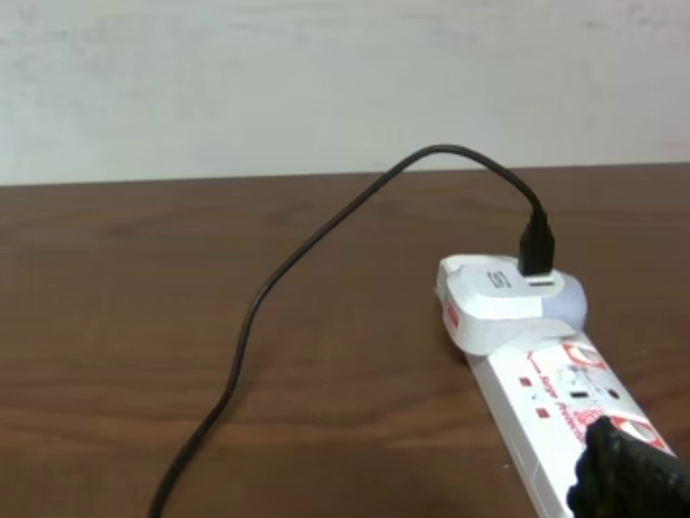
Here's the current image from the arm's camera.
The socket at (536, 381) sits 13.2 in from the camera.
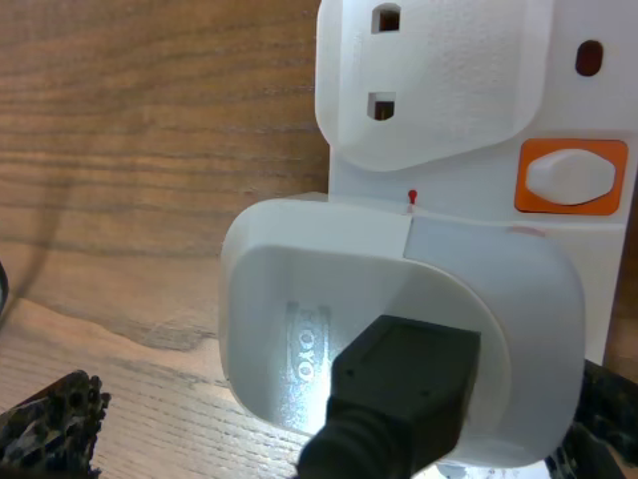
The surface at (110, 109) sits 6.2 in from the camera.
